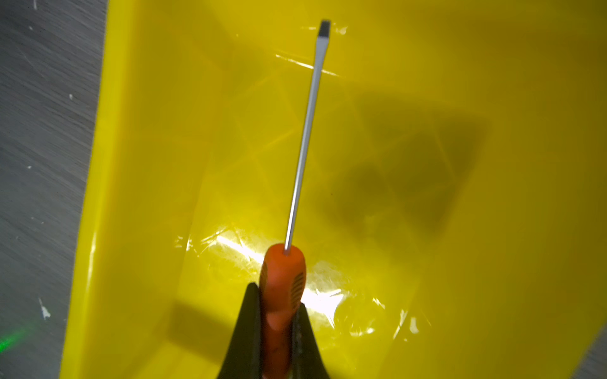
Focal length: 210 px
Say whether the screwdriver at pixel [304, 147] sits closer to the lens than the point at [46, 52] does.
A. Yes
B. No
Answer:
A
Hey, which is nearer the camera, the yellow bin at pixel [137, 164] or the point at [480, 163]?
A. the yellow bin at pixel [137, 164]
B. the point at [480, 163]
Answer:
A
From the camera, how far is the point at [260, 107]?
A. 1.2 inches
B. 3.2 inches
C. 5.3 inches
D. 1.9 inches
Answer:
C
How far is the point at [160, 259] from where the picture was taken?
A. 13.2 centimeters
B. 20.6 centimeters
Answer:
A
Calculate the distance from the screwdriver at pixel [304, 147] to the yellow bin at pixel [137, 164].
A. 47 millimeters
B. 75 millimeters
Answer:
B
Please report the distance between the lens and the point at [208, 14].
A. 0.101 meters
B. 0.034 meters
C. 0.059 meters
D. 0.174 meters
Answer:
A
